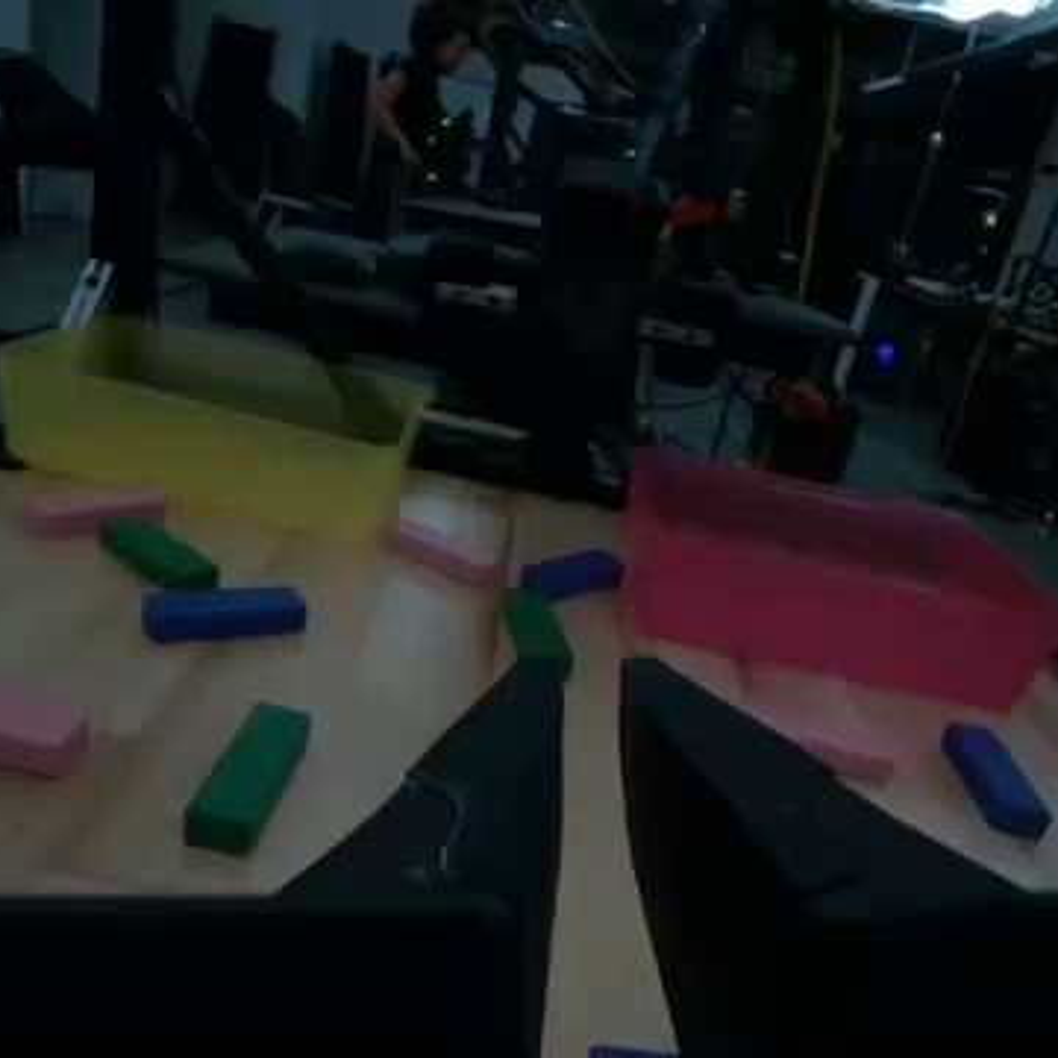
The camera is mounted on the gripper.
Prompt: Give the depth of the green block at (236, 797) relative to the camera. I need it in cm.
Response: Roughly 33.6 cm from the viewpoint.

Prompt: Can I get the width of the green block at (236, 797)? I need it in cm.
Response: Best guess: 2.8 cm.

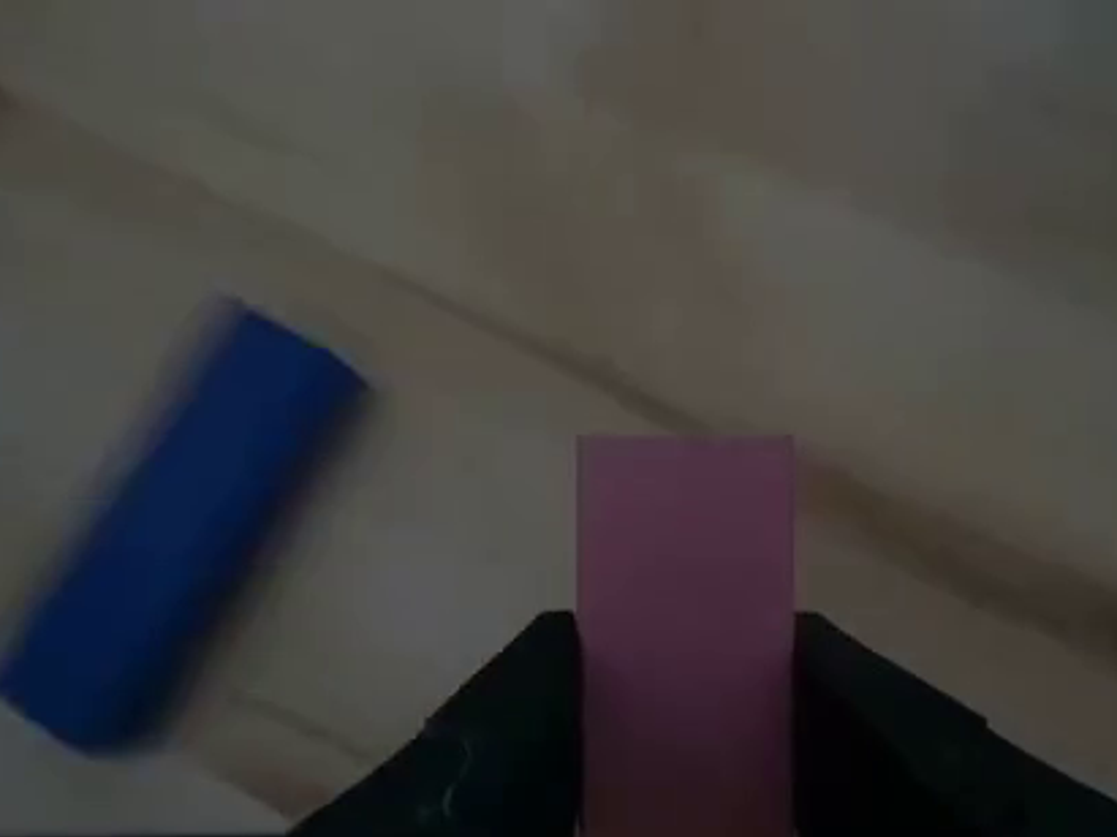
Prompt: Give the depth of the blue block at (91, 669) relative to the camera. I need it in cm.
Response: Roughly 13.5 cm from the viewpoint.

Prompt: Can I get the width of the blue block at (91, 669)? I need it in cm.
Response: Best guess: 2.3 cm.

